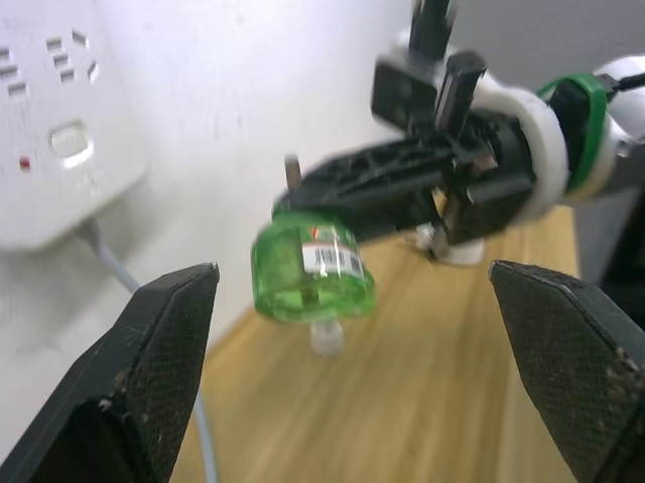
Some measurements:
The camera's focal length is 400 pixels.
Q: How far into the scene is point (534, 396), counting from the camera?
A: 8.3 centimeters, roughly.
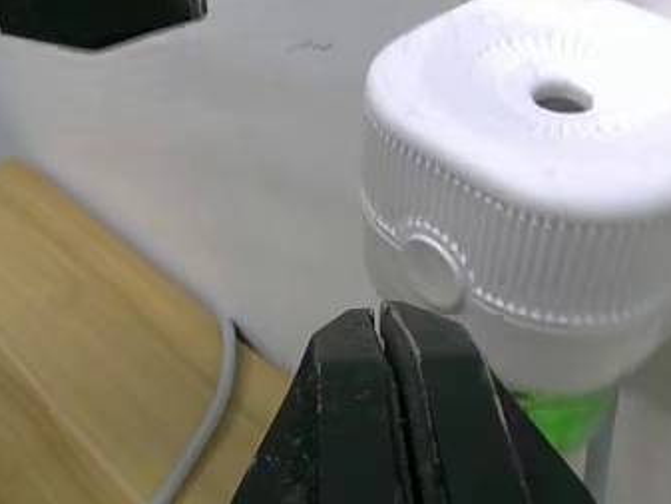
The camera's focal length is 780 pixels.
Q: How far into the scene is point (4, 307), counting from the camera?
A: 45.9 centimeters, roughly.
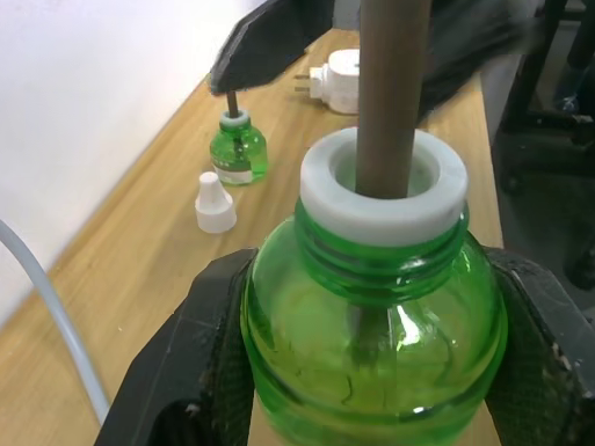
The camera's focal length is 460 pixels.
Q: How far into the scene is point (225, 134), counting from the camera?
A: 31.1 centimeters, roughly.
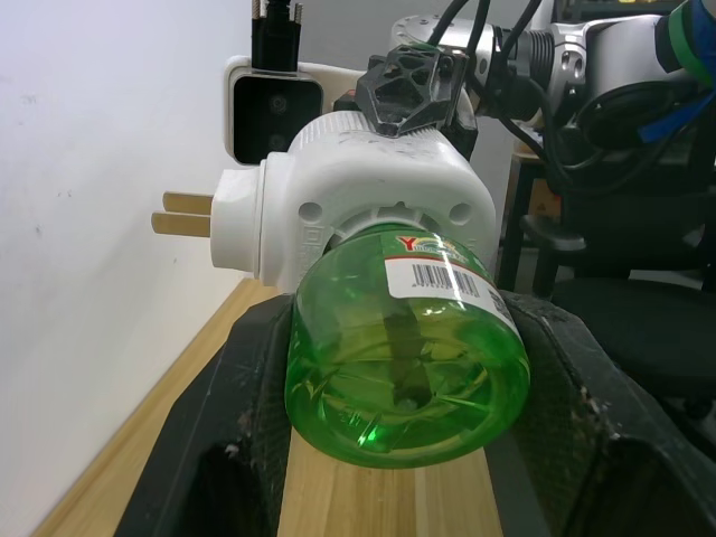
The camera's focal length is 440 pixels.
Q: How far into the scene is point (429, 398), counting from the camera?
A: 7.6 centimeters, roughly.
